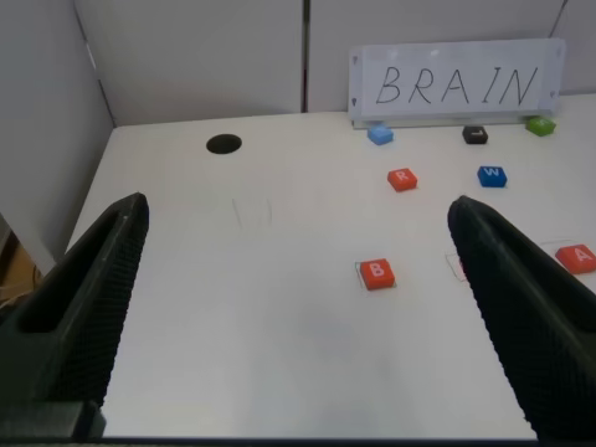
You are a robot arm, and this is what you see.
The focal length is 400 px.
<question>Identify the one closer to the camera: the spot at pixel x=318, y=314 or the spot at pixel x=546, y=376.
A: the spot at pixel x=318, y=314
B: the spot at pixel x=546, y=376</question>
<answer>B</answer>
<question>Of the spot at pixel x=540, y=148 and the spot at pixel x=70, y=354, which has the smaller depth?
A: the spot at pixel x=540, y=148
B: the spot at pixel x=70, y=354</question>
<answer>B</answer>
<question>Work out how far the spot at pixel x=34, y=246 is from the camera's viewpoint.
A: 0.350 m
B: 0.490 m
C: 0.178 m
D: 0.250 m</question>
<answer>B</answer>
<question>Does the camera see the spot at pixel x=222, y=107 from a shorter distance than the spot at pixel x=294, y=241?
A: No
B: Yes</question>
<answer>A</answer>
